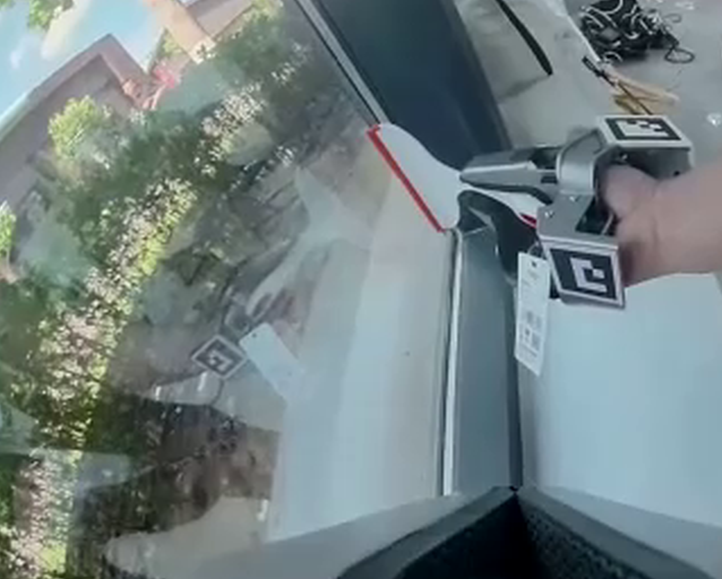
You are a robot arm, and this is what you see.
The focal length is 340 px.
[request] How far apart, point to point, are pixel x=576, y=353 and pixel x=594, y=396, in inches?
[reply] 2.5 inches
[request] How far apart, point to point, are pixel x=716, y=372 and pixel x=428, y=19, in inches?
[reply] 20.1 inches
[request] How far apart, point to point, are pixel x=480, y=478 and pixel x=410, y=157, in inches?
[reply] 13.8 inches
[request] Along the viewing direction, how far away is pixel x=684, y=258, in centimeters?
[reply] 14.5 centimeters
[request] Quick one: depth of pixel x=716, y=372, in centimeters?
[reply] 23.5 centimeters
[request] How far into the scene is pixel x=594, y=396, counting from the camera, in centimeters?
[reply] 32.4 centimeters
